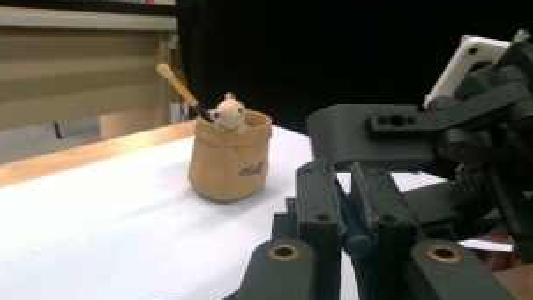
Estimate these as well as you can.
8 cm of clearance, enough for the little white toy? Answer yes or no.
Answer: Yes
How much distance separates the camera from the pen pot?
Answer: 37.0 cm
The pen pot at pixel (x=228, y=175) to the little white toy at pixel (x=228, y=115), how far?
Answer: 6.0 cm
